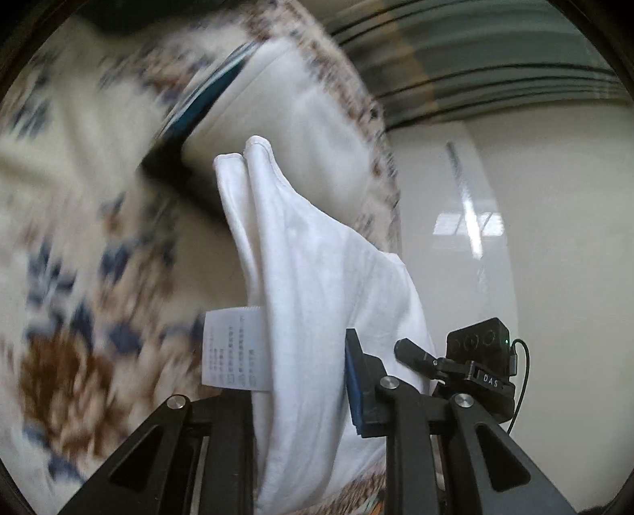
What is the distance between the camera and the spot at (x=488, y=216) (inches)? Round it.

37 in

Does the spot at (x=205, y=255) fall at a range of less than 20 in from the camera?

yes

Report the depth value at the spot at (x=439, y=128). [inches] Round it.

50 in

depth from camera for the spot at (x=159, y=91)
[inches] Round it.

10 in

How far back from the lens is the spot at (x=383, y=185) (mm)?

944 mm

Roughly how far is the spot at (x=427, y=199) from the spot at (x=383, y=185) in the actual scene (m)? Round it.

0.31 m

